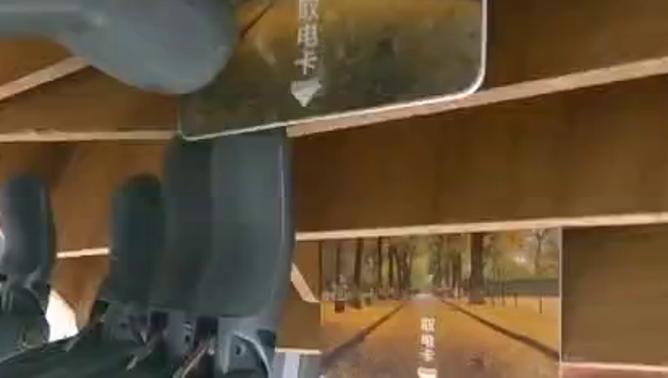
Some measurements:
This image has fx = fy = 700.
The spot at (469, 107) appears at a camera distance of 14.3 cm.
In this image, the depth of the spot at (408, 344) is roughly 15.3 cm.
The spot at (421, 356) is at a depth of 15.2 cm.
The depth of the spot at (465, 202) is 13.3 cm.
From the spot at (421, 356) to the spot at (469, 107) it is 5.2 cm.
